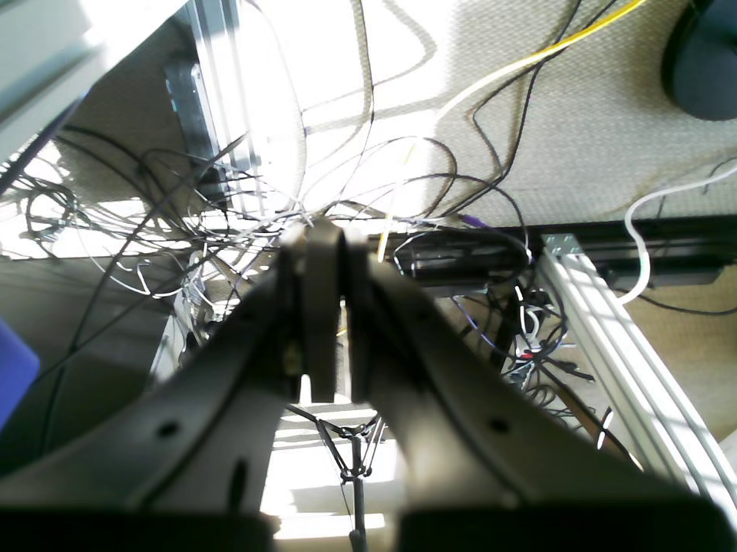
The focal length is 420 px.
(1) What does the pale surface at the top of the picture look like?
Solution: Light grey woven fabric
(2) what depth is the surface at (x=437, y=273) at
Measure in millimetres. Tell me briefly.
Solution: 776 millimetres.
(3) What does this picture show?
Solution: It shows a gripper above a messy area of tangled cables, metal rails and a pale textured surface in bright light.
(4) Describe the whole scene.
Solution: A dark gripper reaches in from the bottom of the view, blurred because it is close to the camera. Around it are silver metal rails, a dark horizontal bar and many tangled wires, mostly black with some white and yellow ones. Strong light washes out parts of a pale, woven-looking surface, and a black stand is visible lower down.
(5) Of the surface at (x=318, y=70) and the surface at (x=489, y=393), which lies nearer to the camera? Tell me briefly.
Solution: That's the surface at (x=489, y=393).
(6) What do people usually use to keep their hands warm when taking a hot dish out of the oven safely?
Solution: Oven gloves
